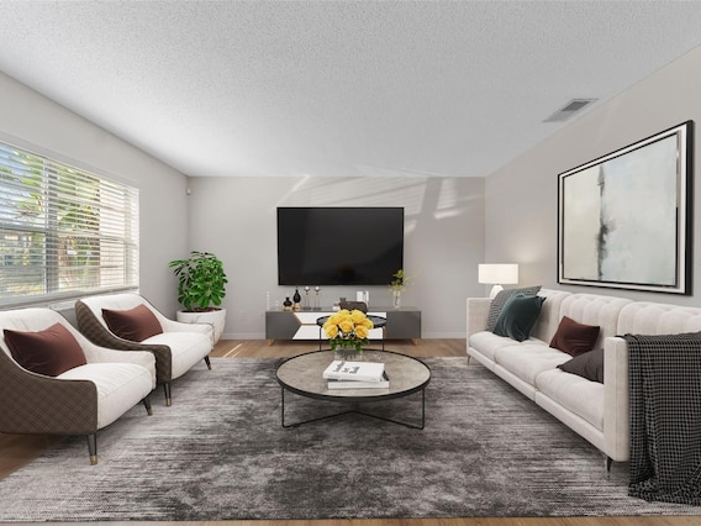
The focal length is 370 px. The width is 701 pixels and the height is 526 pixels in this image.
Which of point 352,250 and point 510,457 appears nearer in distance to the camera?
point 510,457

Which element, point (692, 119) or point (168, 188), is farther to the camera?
point (168, 188)

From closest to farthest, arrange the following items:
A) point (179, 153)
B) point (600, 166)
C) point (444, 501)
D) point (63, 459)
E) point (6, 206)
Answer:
1. point (444, 501)
2. point (63, 459)
3. point (6, 206)
4. point (600, 166)
5. point (179, 153)

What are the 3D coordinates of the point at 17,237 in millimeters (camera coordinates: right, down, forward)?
(-2509, -191, 2728)

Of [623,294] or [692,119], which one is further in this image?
[623,294]

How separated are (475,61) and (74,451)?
359 centimetres

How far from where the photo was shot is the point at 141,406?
2.98 meters

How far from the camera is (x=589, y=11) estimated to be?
198 cm

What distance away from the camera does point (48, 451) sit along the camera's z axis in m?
2.26

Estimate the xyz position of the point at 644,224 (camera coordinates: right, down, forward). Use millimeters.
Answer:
(2177, -288, 2724)

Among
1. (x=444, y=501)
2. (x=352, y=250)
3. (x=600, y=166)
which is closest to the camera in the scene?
(x=444, y=501)

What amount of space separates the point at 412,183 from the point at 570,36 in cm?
355

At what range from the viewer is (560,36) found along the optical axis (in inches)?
86.0

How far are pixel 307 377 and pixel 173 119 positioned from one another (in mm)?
2664

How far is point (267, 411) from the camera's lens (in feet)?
9.39

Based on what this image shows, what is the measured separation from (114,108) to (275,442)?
305cm

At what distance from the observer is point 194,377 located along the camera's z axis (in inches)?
148

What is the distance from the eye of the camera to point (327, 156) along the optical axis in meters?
4.60

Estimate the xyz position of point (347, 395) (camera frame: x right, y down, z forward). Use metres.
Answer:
(-0.02, 0.82, 2.24)

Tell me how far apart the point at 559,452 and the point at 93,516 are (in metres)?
2.55

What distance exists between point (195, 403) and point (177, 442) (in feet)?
2.28

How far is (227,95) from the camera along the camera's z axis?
293 centimetres

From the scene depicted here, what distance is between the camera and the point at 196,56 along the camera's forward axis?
7.75 ft
